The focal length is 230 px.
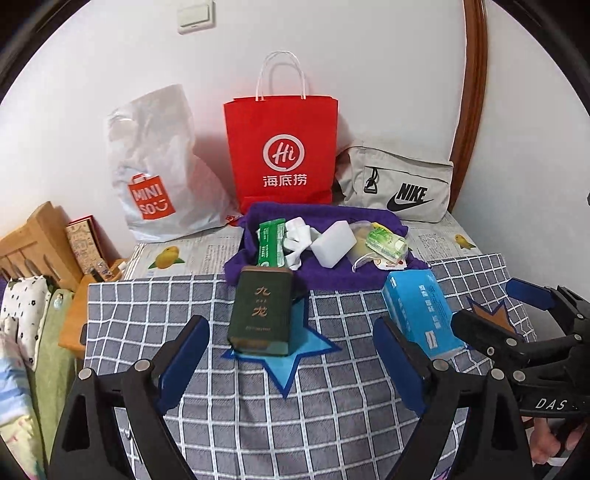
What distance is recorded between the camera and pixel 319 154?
0.447 meters

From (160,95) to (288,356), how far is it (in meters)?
0.458

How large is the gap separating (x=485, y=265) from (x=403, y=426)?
1.407ft

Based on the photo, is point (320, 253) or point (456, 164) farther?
point (456, 164)

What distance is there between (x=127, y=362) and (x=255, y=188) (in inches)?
17.24

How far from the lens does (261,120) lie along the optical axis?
0.384 m

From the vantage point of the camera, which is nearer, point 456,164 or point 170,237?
point 170,237

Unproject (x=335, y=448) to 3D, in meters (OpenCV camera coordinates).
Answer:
(0.055, 0.242, 0.205)

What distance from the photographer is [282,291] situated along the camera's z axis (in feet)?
1.021

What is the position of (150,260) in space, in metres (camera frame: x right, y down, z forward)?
(-0.310, 0.009, 0.431)

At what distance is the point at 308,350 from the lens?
30.7cm

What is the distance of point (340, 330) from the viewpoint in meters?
0.333

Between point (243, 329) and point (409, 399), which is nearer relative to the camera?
point (409, 399)

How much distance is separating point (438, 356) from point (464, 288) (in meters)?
0.225

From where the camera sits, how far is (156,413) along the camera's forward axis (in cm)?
4.9

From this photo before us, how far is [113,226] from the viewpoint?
60.1 cm

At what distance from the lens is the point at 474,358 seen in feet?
0.858

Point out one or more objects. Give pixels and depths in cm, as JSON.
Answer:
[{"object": "white block", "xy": [334, 244], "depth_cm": 40.5}, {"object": "purple cloth", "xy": [325, 273], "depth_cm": 36.5}, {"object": "green wipes pack", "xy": [385, 242], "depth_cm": 39.0}, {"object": "white Miniso plastic bag", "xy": [159, 166], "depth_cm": 33.0}, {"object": "green packet", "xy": [271, 242], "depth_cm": 42.5}, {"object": "grey Nike pouch", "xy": [400, 185], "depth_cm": 48.2}]
